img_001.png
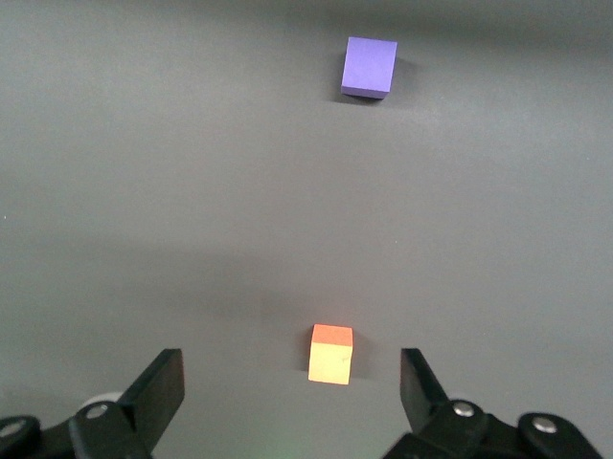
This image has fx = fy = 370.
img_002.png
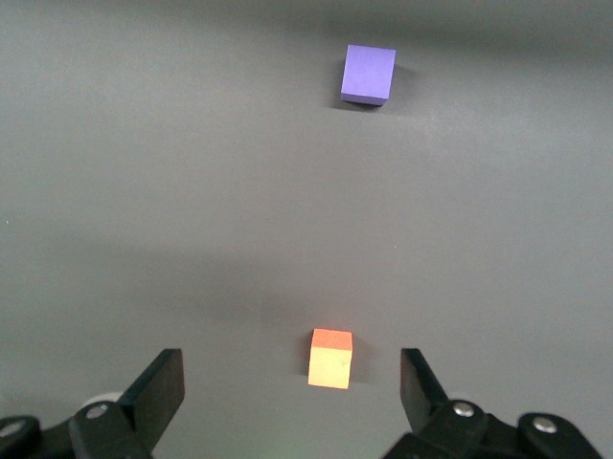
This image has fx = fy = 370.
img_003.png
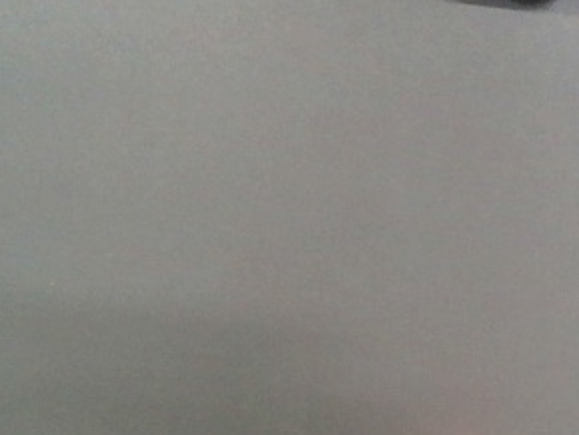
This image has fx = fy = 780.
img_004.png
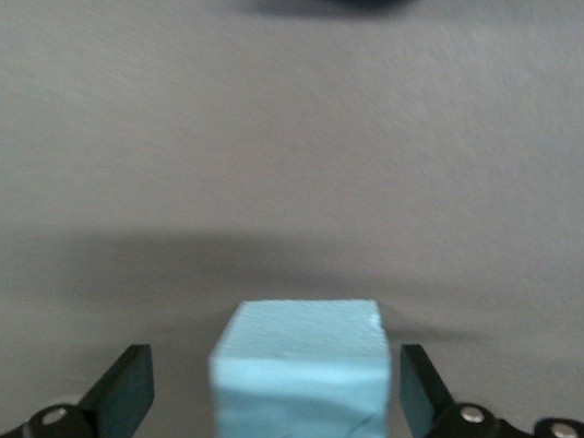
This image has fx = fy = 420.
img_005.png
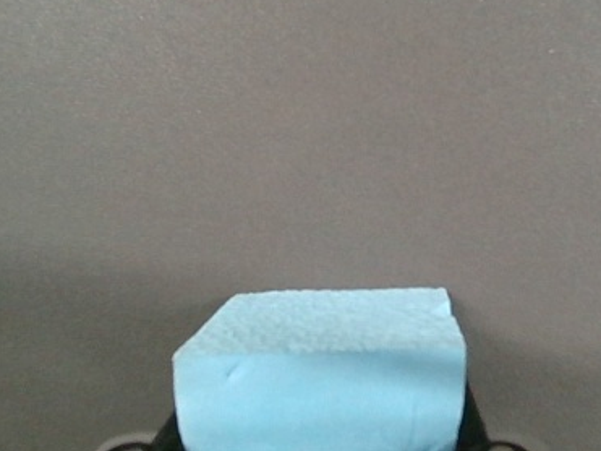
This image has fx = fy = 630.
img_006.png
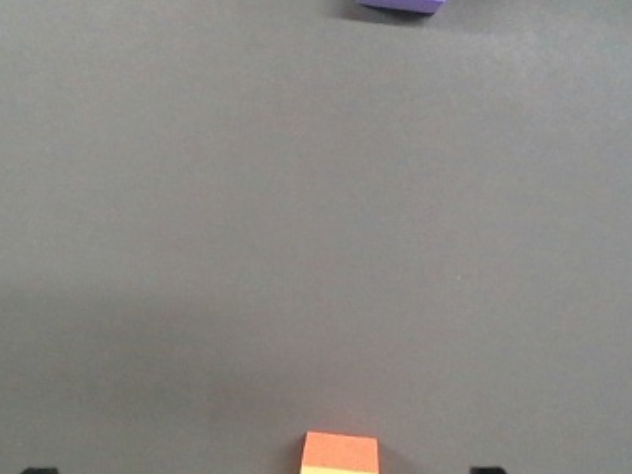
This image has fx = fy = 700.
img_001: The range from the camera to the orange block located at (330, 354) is 0.545 metres.
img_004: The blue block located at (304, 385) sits 0.138 metres from the camera.
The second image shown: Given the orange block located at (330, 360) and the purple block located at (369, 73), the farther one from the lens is the orange block.
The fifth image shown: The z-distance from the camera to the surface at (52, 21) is 0.180 metres.
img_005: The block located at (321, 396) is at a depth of 0.121 metres.
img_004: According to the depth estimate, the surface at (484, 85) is 0.179 metres from the camera.
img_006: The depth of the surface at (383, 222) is 0.564 metres.
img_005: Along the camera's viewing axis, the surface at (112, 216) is 0.182 metres out.
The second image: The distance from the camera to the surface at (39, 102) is 0.571 metres.
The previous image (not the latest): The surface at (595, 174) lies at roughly 0.166 metres from the camera.
